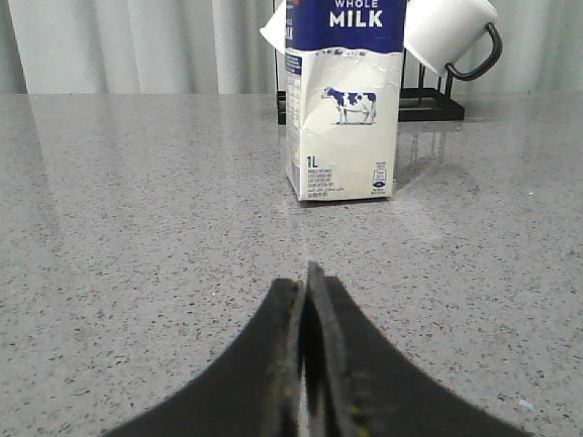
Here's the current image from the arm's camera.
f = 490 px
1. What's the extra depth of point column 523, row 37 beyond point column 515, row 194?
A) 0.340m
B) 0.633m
A) 0.340m
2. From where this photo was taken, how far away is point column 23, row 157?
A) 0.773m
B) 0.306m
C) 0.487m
C) 0.487m
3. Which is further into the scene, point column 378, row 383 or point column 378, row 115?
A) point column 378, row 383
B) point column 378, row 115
B) point column 378, row 115
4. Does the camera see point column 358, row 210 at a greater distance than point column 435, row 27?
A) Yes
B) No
B) No
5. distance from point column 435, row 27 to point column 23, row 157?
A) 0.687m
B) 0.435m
B) 0.435m
